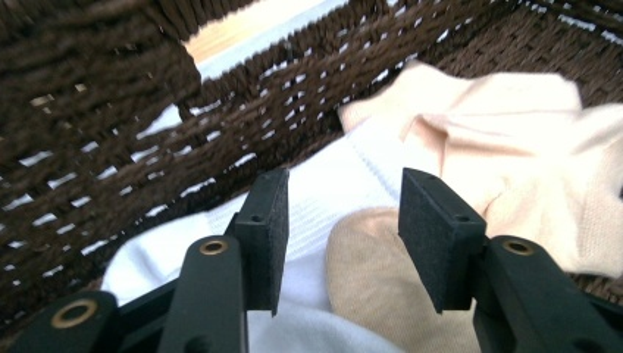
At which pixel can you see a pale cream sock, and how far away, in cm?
[515, 125], 14.8 cm

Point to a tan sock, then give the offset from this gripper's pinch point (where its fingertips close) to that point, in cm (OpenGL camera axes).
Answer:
[373,287], offset (1.2, -3.0, 0.5)

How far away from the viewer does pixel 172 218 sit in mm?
158

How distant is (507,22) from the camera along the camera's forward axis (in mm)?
214

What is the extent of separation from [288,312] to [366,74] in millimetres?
127

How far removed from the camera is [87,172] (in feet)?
0.381

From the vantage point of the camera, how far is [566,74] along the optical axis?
188mm

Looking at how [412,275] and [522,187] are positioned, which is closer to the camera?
[412,275]

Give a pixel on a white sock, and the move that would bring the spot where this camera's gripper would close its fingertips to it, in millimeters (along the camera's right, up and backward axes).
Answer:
(346,177), offset (7, 7, -43)

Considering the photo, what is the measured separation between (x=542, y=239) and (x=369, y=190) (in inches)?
2.94

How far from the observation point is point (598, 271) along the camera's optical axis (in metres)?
0.127

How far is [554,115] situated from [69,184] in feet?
0.683

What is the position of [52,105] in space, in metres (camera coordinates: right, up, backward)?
(-0.080, 0.022, -0.098)

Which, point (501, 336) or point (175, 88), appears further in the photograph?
point (175, 88)

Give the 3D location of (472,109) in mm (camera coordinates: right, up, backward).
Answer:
(83, 35, -165)

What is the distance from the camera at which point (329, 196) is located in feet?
0.500

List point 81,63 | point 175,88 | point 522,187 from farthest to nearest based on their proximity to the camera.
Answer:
point 522,187 → point 175,88 → point 81,63

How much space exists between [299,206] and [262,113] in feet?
0.152

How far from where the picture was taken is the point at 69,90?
98mm

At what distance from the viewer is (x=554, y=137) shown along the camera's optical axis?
0.143 m
